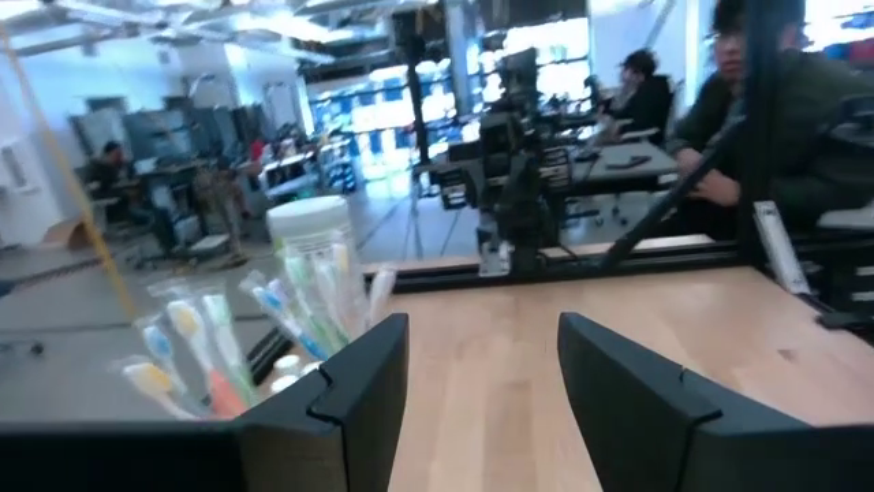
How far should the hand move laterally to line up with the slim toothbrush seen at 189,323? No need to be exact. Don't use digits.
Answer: twenty-two centimetres left
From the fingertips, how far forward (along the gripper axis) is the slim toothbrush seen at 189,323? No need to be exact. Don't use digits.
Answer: twenty-two centimetres
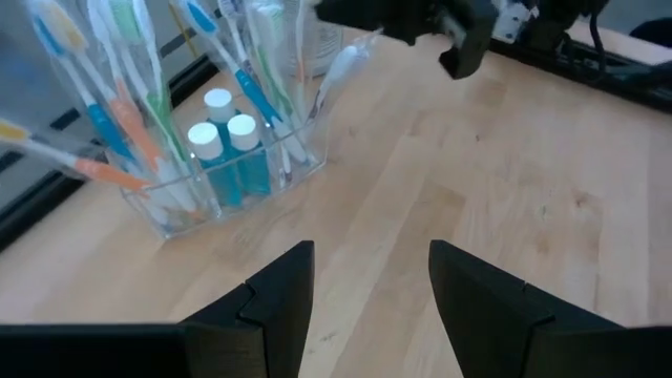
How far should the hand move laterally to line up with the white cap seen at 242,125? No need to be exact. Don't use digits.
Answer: nine centimetres left
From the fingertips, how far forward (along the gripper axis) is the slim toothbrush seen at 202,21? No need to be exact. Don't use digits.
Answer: seventeen centimetres
